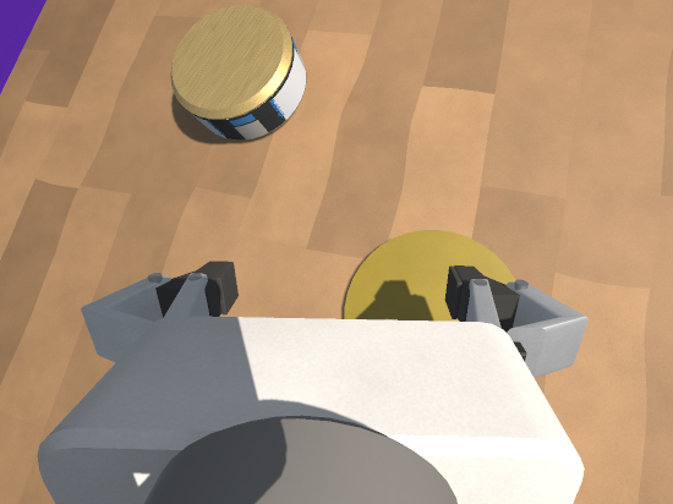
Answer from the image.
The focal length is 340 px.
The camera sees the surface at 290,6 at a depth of 10.2 inches.
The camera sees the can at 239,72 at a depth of 8.3 inches.
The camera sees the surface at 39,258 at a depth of 9.7 inches.
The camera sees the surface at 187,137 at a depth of 9.8 inches.
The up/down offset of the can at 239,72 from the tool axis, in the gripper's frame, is 3.4 inches up.
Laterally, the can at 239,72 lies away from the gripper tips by 2.7 inches left.
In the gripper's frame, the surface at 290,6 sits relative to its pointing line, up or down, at 5.4 inches up.
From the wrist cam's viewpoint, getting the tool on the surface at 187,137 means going up.
